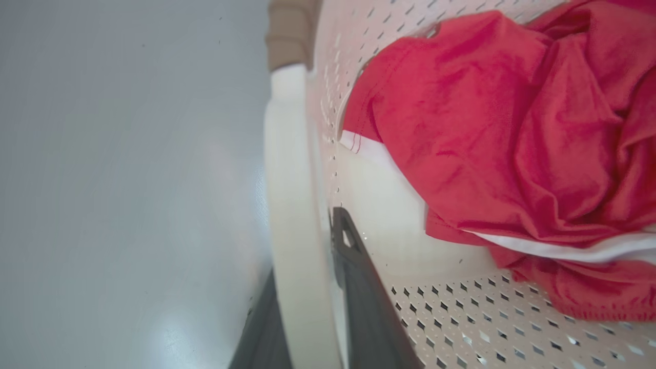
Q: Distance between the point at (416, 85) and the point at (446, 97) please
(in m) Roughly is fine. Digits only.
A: 0.02
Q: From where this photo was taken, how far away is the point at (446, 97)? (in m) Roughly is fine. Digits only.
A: 0.16
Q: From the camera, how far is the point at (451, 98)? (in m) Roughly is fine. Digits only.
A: 0.16
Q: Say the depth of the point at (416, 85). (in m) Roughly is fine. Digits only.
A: 0.16
